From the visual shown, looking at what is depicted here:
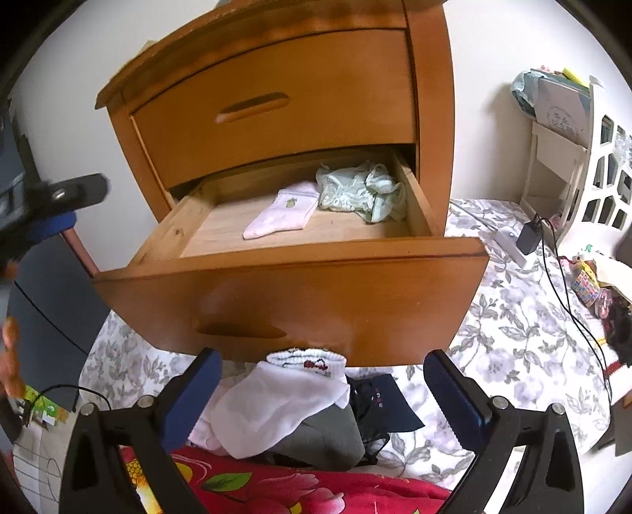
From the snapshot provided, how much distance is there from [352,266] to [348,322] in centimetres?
5.8

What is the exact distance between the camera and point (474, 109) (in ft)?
1.43

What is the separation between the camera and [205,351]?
0.341 feet

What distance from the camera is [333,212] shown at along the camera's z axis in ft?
1.14

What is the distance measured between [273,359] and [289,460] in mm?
113

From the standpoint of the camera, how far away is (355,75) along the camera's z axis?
0.646ft

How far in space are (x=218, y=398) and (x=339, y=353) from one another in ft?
0.43

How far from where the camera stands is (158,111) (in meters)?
0.22

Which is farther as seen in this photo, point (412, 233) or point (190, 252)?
point (190, 252)

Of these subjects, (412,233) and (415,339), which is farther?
(412,233)

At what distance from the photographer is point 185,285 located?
0.545 feet

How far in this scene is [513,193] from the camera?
58.1cm

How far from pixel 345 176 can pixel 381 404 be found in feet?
1.10

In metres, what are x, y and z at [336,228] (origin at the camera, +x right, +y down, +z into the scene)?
(0.022, -0.066, 0.321)

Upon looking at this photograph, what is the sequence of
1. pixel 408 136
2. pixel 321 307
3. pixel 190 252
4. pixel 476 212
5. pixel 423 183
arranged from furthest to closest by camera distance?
pixel 476 212 > pixel 190 252 > pixel 423 183 > pixel 408 136 > pixel 321 307

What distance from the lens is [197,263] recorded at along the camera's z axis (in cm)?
15.6

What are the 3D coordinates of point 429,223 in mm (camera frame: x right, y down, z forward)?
(97, -48, 197)
